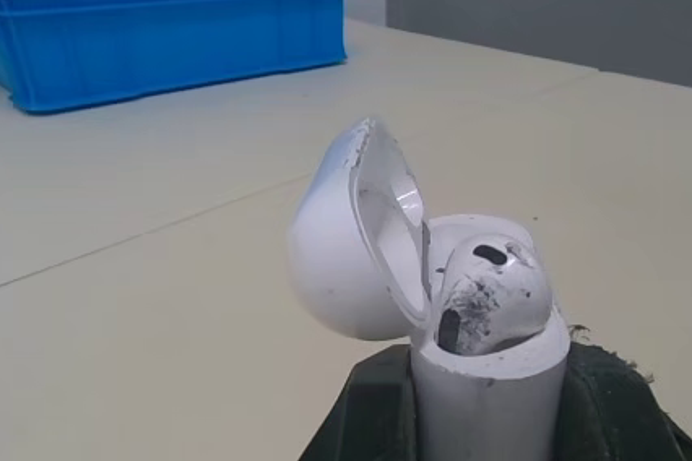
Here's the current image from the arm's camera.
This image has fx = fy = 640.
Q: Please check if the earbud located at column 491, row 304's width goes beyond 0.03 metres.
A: no
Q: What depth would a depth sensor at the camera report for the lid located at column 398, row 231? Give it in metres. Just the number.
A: 0.087
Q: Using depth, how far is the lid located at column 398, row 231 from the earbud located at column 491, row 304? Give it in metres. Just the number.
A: 0.018
